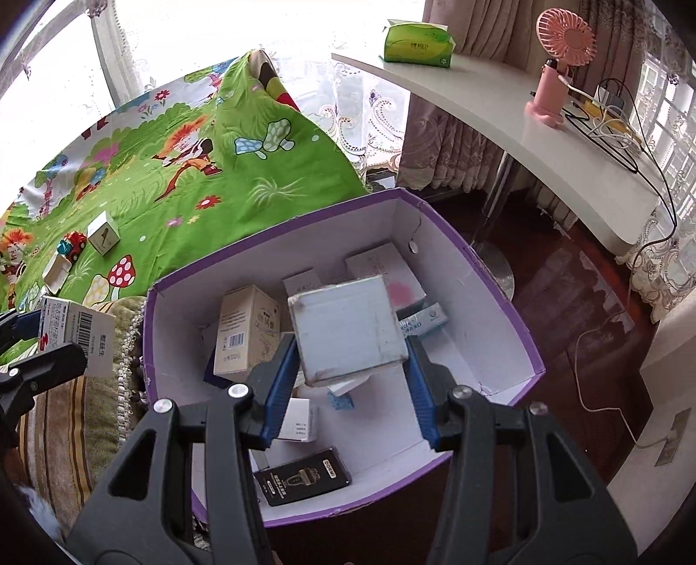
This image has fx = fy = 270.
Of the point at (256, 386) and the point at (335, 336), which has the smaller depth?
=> point at (256, 386)
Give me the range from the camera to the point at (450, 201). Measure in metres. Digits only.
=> 1.109
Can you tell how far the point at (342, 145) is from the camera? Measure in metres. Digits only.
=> 0.773
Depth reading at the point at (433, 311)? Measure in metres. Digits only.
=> 0.289
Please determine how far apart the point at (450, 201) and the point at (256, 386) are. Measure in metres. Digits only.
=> 1.181
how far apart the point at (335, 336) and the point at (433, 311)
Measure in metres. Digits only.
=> 0.206
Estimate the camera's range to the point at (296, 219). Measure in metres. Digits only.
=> 0.260
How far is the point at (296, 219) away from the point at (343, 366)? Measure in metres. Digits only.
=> 0.188
